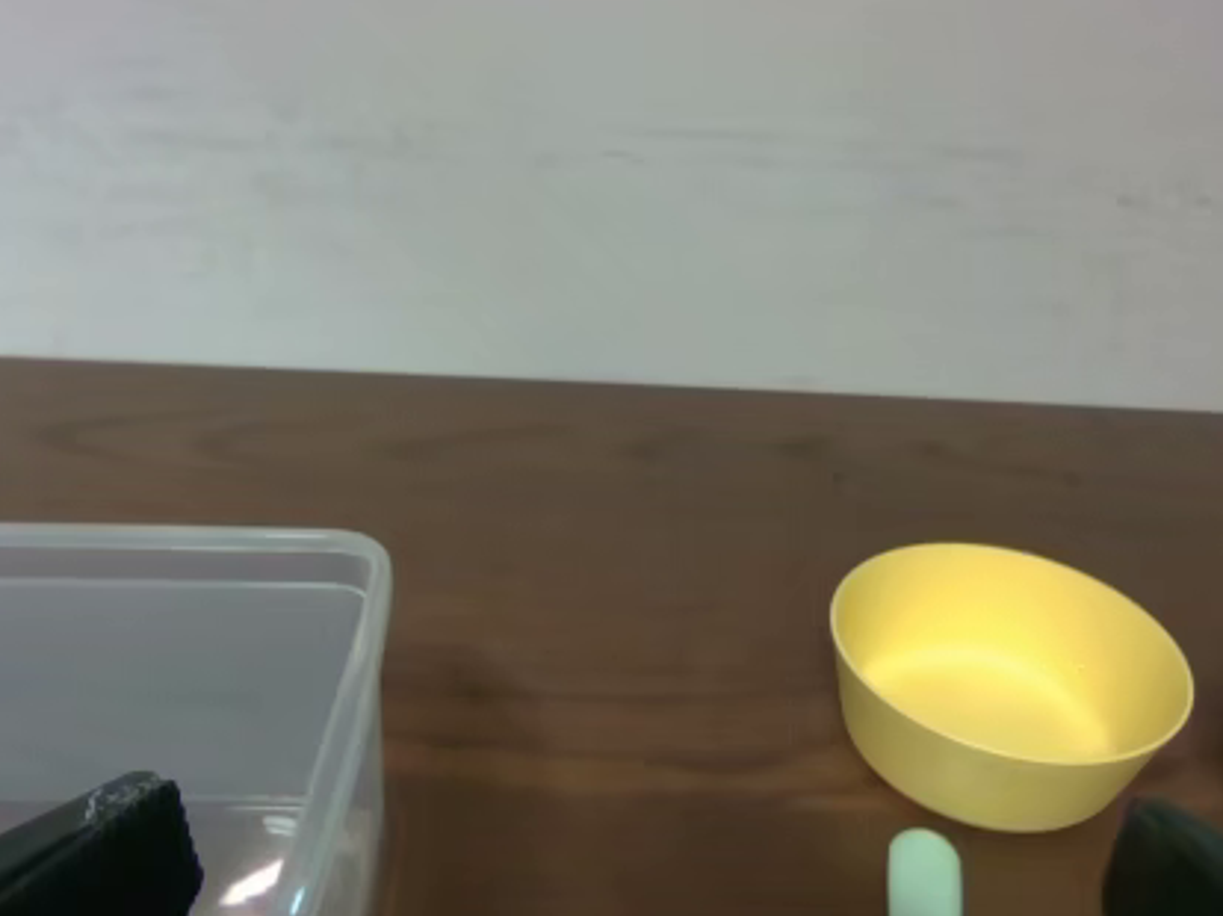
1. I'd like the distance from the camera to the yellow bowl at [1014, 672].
About 0.383 m.
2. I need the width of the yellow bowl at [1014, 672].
About 0.113 m.
